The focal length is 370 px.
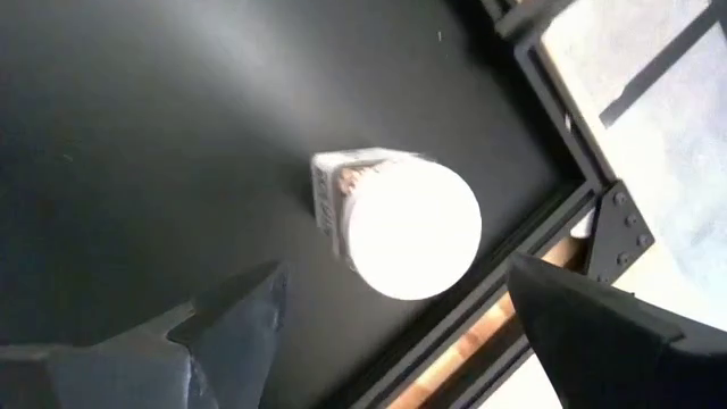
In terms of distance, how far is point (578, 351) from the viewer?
7.8 centimetres

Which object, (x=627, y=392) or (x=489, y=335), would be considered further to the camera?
(x=489, y=335)

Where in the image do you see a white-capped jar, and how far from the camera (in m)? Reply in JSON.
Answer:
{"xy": [410, 232], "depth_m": 0.118}

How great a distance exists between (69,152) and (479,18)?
0.232 m

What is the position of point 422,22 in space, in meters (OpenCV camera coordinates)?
(0.028, -0.108, 0.213)

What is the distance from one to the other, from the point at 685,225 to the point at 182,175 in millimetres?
365

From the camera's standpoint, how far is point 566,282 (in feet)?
0.280

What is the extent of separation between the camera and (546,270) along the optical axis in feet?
0.301

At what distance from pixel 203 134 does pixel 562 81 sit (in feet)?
0.684

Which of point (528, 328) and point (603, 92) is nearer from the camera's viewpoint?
point (528, 328)

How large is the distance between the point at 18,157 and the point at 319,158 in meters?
0.142

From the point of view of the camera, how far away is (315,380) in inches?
9.24

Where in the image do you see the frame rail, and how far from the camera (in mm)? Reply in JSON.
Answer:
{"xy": [545, 245], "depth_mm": 244}

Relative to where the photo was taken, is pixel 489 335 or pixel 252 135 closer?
pixel 252 135

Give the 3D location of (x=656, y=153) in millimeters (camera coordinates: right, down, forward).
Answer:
(209, -40, 270)

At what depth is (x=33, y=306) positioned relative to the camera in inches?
7.33

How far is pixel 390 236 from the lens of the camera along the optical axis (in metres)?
0.116

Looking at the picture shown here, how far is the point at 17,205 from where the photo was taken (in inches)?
6.97

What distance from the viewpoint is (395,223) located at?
116 mm
